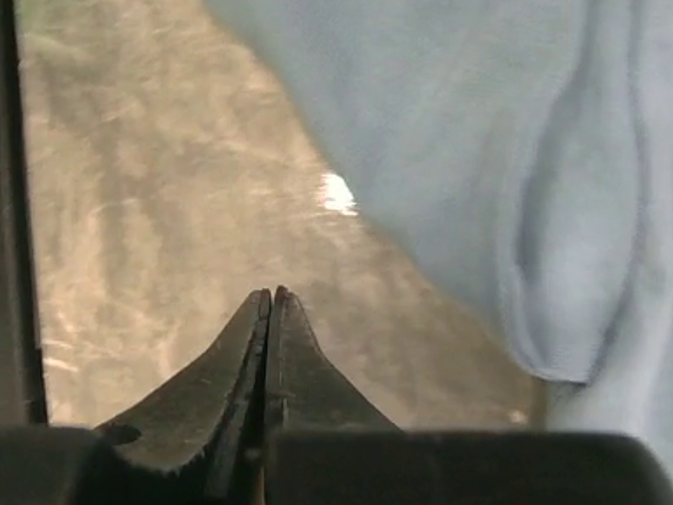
Say the depth of point [55, 105]. Answer in a sentence.
Answer:
Its depth is about 6.7 in.
How far is point [427, 421] from me, looking through this camera? Tell me briefly.
Answer:
About 6.0 in from the camera.
Distance of point [427, 421] relative to point [257, 44]? Answer in a sentence.
Answer:
It comes to 3.6 in.
please estimate depth for point [350, 479]
Answer in a sentence.
Answer:
It's about 1.3 in away.
